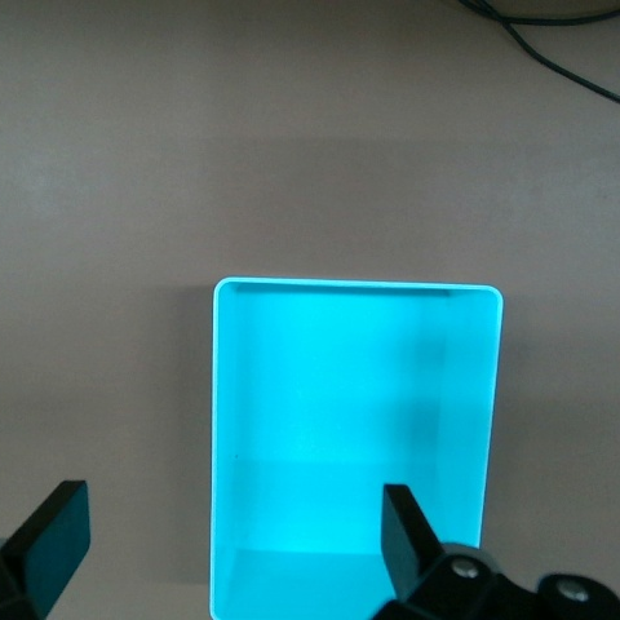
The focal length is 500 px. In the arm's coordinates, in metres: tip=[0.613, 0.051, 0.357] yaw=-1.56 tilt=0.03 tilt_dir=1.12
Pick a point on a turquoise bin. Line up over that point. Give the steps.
Turquoise bin: at (354, 386)
Spot straight below the gripper: (267, 333)
Error right in the picture ≈ 0.091 m
Error up in the picture ≈ -0.057 m
Picture right, in the arm's axes = (cos(yaw), sin(yaw)) = (cos(-1.56), sin(-1.56)) = (0.011, -1.000)
Picture up, in the arm's axes = (-sin(yaw), cos(yaw)) = (1.000, 0.011)
Move = error right · picture right + error up · picture up = 0.091 · (0.011, -1.000) + (-0.057) · (1.000, 0.011) = (-0.056, -0.092) m
Goal = tip + move = (0.613, 0.051) + (-0.056, -0.092) = (0.557, -0.041) m
Length of the move = √((-0.056)² + (-0.092)²) = 0.108 m
Lined up already (within 0.02 m)? 0.108 ≥ 0.02, so no
